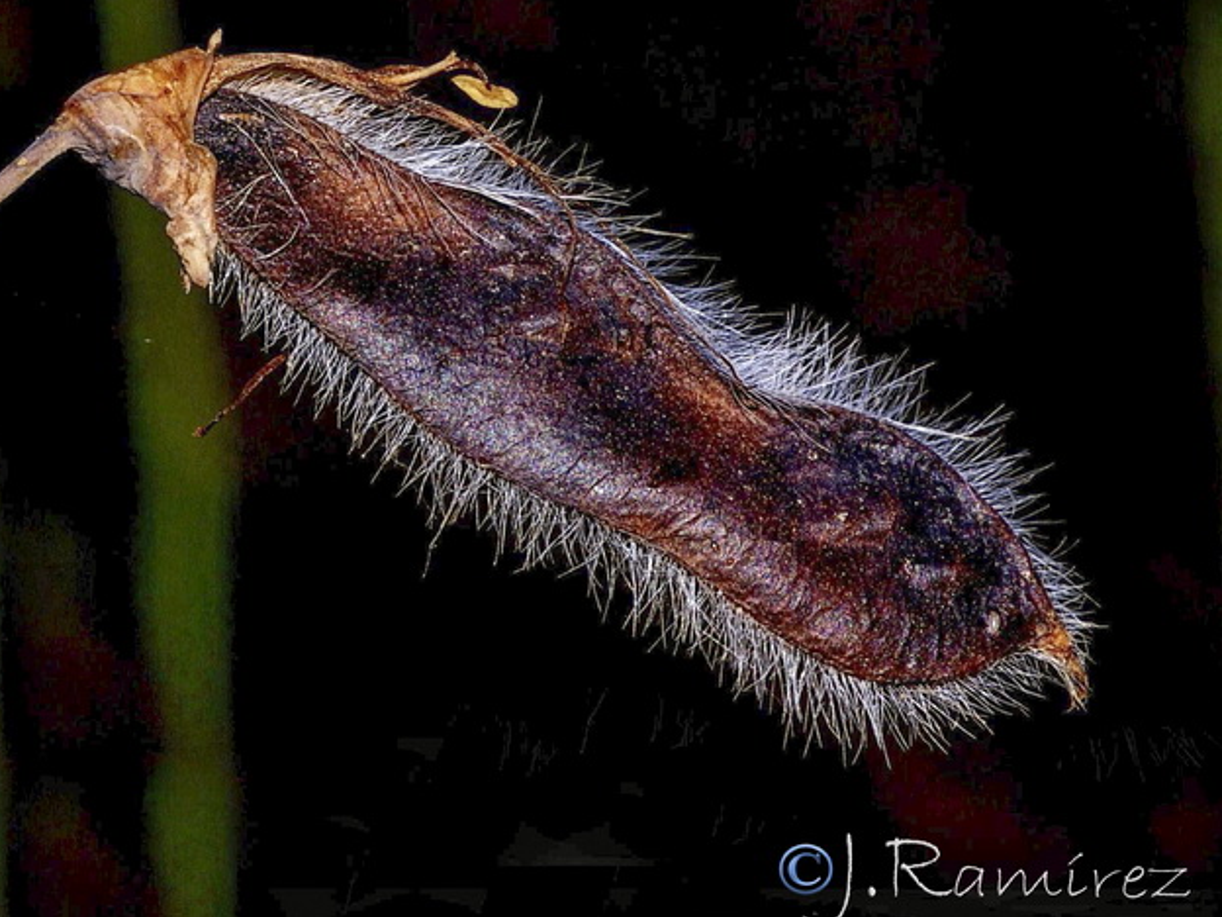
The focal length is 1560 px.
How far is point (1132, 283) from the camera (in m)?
0.064
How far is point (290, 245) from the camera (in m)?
0.055
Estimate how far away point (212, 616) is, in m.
0.065
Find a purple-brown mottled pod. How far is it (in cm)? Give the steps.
Position in the image: (600, 394)
Opposite edges: (100, 81), (1080, 698)
Span in the image = sqrt((1080 - 100)**2 + (698 - 81)**2) = 1158 px
Actual span ~ 4.2 cm
Depth = focal length * actual span / span in the image = 1560 * 4.2 / 1158 = 5.7 cm
